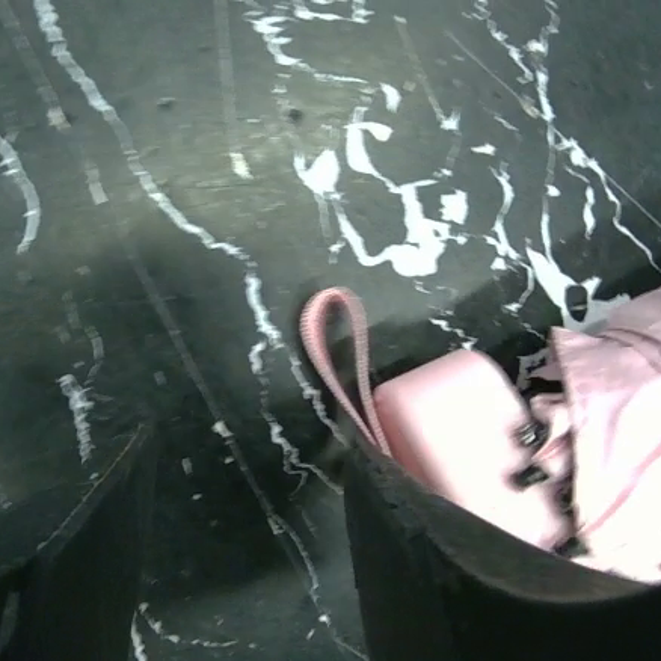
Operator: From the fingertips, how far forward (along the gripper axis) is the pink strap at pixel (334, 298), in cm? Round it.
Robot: Roughly 3 cm ahead of the tips.
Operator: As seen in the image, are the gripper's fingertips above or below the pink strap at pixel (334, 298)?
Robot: In the image, the gripper's fingertips are below the pink strap at pixel (334, 298).
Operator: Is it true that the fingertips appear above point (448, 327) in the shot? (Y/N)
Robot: N.
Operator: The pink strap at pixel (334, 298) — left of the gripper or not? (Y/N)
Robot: N.
